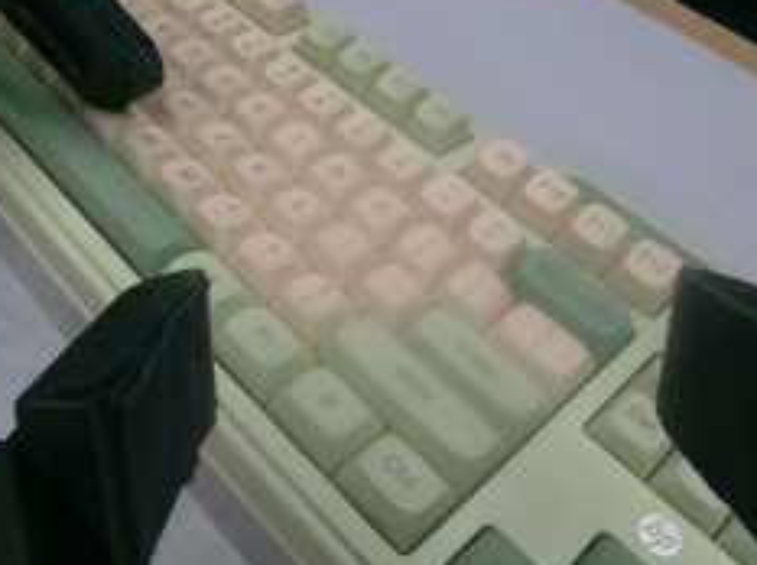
Can you estimate how wide the Ctrl key at (394, 488) actually is? Give it in millimeters. Just the number.
21
I need to know which of the keyboard and the green space bar is farther from the camera.
green space bar
Estimate depth: the Ctrl key at (394, 488). Give it in millimeters. Just the number.
151
